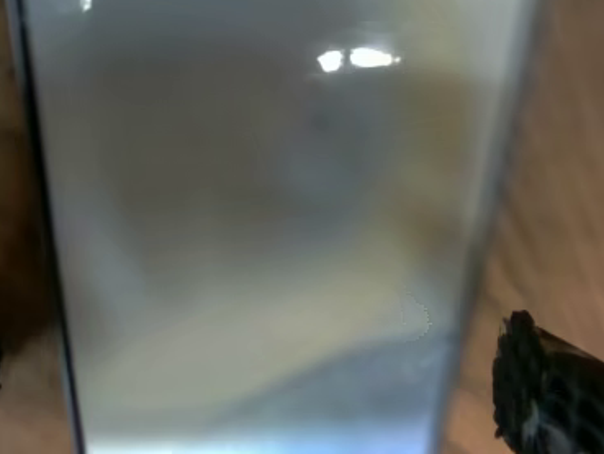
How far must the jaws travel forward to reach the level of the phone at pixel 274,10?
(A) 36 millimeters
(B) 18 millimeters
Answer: (B)
